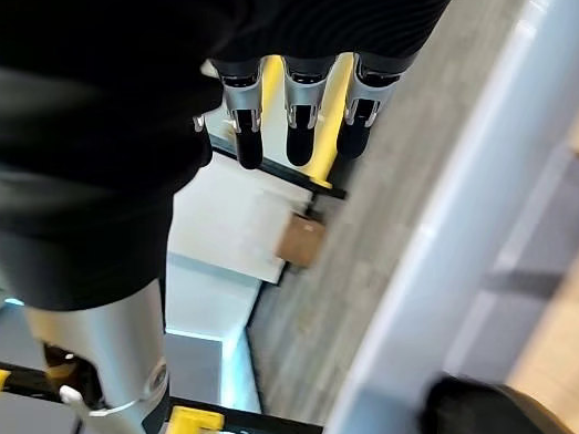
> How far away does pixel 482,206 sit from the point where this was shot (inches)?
11.3
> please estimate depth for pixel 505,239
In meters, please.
0.296
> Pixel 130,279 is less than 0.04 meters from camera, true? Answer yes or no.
No.
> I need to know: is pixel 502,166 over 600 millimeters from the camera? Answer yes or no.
No.
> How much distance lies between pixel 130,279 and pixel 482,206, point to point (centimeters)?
28.5
